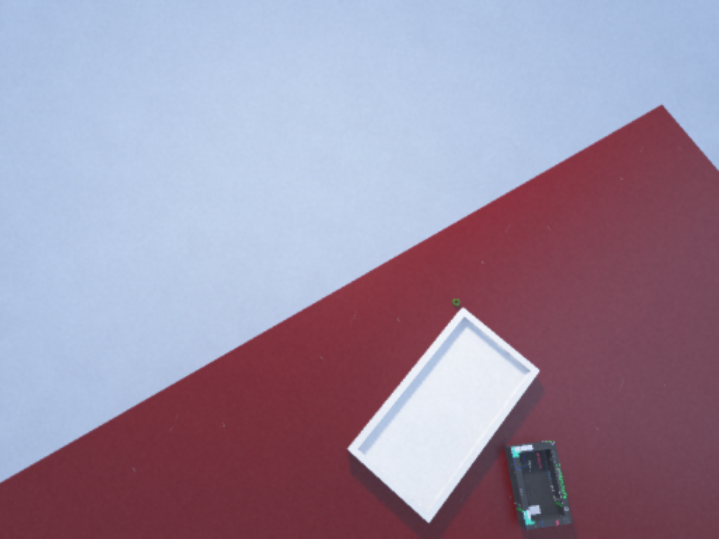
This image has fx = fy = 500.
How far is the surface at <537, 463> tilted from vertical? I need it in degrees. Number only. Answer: 90
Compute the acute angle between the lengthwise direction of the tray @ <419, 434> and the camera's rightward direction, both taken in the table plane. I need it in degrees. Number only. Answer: 49
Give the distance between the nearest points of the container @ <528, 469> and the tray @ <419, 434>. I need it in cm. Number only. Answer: 3
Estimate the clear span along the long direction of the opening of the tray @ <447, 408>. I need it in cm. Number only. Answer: 24
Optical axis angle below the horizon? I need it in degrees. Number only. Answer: 73
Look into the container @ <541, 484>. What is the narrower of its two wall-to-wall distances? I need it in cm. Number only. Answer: 5
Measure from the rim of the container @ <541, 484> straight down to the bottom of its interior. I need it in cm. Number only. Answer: 2
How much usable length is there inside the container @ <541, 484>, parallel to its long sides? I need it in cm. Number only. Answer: 8
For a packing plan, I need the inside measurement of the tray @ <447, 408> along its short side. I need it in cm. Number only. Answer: 12
